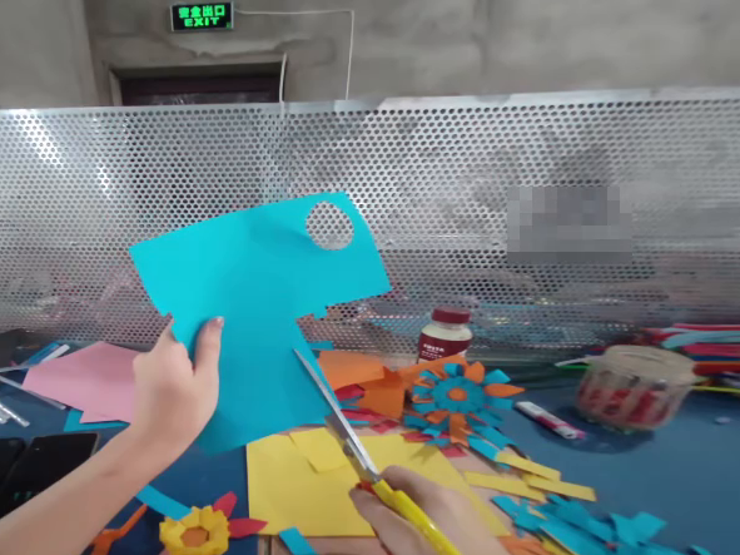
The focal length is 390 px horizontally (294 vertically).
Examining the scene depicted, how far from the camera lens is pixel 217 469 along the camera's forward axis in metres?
0.328

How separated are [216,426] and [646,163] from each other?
72.2cm

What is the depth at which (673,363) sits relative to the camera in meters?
0.565

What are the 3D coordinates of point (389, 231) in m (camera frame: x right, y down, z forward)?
(0.023, -0.089, 0.669)

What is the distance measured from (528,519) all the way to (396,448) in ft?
0.426

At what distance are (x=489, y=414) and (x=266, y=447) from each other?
10.46 inches

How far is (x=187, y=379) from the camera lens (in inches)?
8.84

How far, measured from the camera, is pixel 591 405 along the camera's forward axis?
56.6cm

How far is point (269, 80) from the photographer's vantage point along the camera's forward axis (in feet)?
7.859

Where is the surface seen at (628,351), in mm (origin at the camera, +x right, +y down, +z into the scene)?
(293, 125, 586)

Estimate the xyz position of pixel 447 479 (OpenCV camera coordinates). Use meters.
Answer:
(0.078, 0.260, 0.393)

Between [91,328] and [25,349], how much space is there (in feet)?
0.425

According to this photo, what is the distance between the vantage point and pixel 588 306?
950mm

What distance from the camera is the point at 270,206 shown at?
0.961 feet

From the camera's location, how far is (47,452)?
294mm

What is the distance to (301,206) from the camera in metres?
0.311
